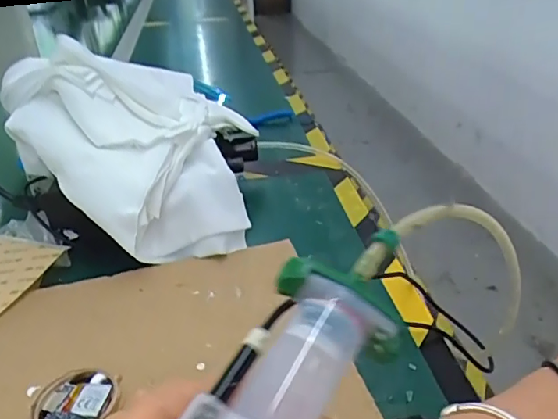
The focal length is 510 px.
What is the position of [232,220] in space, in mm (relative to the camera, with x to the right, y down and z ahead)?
(-40, 10, 432)

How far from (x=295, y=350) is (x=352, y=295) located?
0.089ft

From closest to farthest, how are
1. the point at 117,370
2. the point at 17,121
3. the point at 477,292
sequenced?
the point at 117,370 → the point at 17,121 → the point at 477,292

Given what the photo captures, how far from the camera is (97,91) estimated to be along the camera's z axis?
0.449 m

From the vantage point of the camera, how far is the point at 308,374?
0.166 m

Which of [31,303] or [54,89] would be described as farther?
[54,89]

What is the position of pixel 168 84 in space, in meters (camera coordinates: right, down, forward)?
(-0.113, -0.127, 0.514)

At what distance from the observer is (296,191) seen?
0.546 meters

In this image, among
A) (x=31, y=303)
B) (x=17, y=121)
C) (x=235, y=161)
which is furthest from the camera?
(x=235, y=161)

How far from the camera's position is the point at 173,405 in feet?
0.540

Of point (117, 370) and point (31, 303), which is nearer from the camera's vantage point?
point (117, 370)

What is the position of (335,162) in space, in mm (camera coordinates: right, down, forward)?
(65, -54, 586)

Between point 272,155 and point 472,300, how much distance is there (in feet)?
2.940

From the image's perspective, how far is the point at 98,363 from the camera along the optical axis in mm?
329

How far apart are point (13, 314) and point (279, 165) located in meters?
0.337

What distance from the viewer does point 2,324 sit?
36.1 centimetres

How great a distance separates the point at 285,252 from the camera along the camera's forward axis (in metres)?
0.421

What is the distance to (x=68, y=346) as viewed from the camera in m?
0.340

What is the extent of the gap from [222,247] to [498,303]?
1.075 meters

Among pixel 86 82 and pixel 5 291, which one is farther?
pixel 86 82

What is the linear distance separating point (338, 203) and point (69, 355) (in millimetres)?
290

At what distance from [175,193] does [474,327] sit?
3.668 ft

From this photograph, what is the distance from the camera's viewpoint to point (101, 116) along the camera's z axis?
44.0 cm
